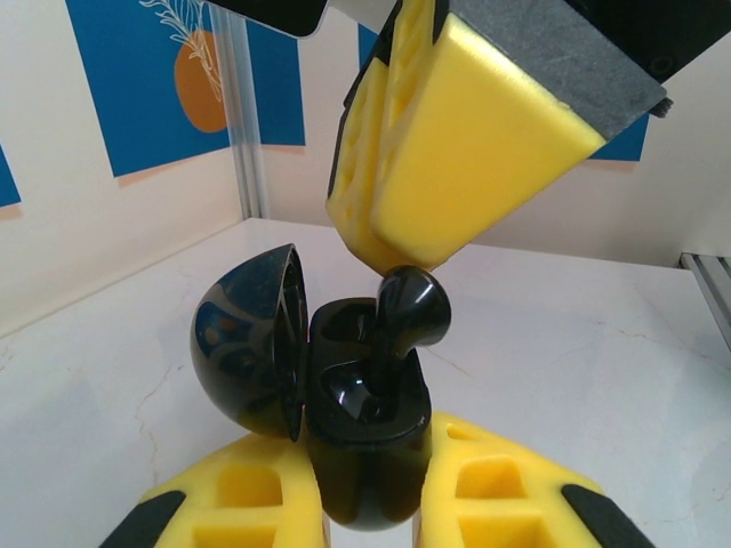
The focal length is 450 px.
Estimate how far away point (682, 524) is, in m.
0.268
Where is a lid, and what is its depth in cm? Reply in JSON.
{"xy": [249, 320], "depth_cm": 6.7}
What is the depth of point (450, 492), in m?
0.062
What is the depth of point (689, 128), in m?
0.571
